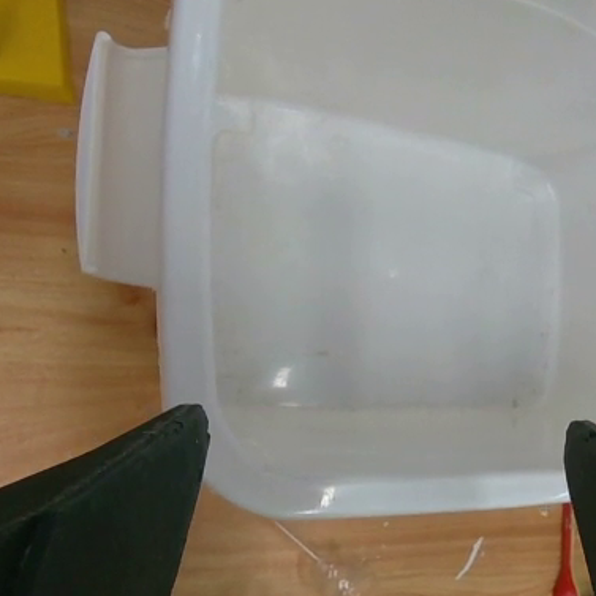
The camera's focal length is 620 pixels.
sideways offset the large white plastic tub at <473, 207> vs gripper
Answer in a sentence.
My estimate is 57 millimeters right.
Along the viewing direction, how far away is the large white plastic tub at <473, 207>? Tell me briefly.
About 442 millimeters.
